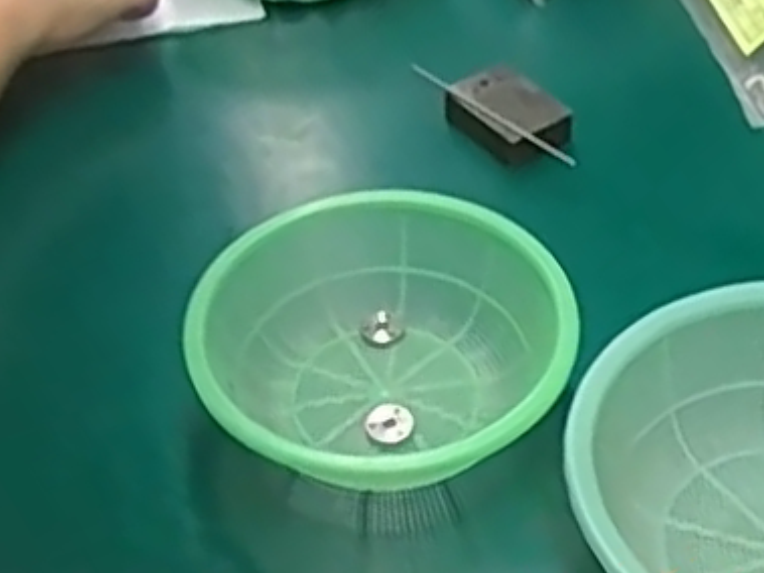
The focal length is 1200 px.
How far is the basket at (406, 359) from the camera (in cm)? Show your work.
Opposite edges: (181, 339), (580, 339)
Real size ~ 17.6 cm
Apparent size = 580 - 181 = 399 px
Depth = focal length * real size / apparent size = 1200 * 17.6 / 399 = 52.9 cm
